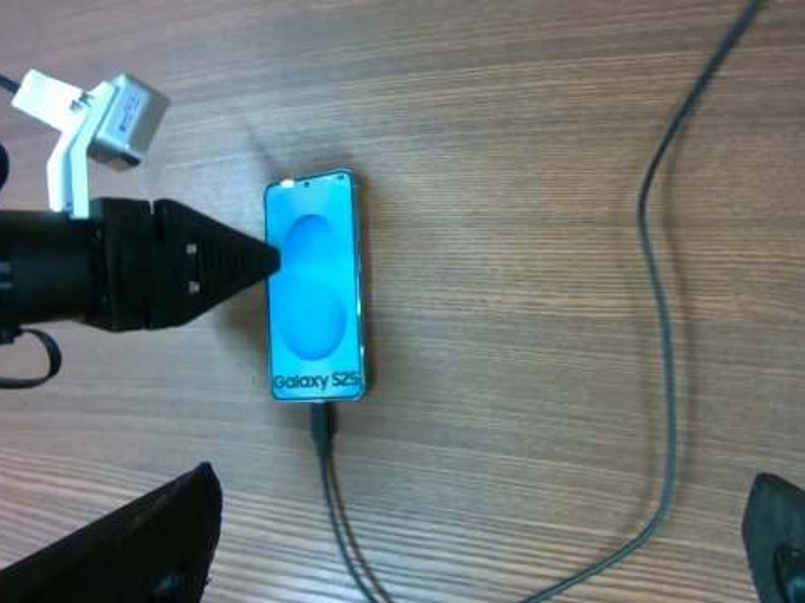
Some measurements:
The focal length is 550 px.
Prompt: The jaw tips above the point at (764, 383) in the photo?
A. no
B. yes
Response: A. no

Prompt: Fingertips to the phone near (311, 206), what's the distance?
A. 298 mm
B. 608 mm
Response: A. 298 mm

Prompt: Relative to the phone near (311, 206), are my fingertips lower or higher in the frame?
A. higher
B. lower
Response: B. lower

